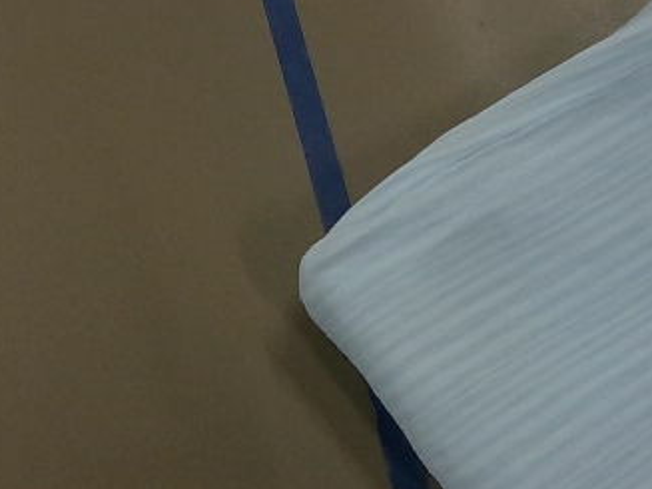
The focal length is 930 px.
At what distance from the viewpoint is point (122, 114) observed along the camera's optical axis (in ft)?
0.98

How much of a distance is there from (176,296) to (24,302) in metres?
0.05

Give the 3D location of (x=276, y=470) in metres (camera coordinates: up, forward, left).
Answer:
(-0.064, 0.266, 0.014)

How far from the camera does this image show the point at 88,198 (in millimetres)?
292

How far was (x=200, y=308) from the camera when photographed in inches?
11.04

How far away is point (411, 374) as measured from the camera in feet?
0.87

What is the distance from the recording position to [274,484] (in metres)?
0.27

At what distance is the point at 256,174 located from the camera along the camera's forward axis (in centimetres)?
29.1

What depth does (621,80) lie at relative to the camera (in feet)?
0.96

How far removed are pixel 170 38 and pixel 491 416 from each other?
15.8 centimetres

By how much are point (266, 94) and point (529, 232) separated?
0.10m

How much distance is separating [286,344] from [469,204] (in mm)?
69

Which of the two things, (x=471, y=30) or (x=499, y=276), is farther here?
(x=471, y=30)

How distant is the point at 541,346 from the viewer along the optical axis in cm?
27.1

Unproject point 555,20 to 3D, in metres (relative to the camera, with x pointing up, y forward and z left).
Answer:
(0.074, 0.301, -0.076)

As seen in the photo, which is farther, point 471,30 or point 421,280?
point 471,30

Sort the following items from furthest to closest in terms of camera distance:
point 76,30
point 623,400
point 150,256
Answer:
1. point 76,30
2. point 150,256
3. point 623,400

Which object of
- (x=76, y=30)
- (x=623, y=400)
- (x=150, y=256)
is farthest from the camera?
(x=76, y=30)

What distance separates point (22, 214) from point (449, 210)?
13.2 cm

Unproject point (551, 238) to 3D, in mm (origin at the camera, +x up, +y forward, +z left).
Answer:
(2, 279, -68)

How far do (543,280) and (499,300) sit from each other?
0.58 inches

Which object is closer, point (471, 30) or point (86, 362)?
point (86, 362)

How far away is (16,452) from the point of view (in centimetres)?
27.2
